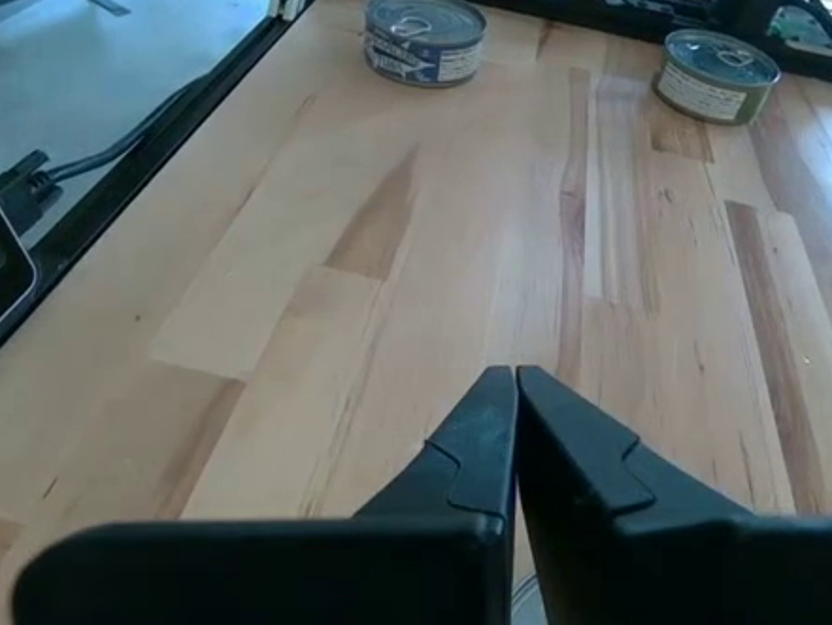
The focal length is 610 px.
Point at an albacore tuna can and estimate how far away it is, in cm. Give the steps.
Pixel: (717, 78)
Endpoints: (666, 59), (767, 97)
Size in the image = √((767 − 666)² + (97 − 59)²) = 108 px
Physical size ≈ 7.8 cm
Depth = focal length × physical size ÷ size in the image = 610 × 7.8 ÷ 108 = 44.1 cm
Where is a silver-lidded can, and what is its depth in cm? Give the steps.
Pixel: (423, 36)
Endpoints: (366, 31), (480, 45)
Size in the image = √((480 − 366)² + (45 − 31)²) = 115 px
Physical size ≈ 7.7 cm
Depth = focal length × physical size ÷ size in the image = 610 × 7.7 ÷ 115 = 40.8 cm
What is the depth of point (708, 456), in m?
0.248
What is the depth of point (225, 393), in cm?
23.4
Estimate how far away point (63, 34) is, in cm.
199.3
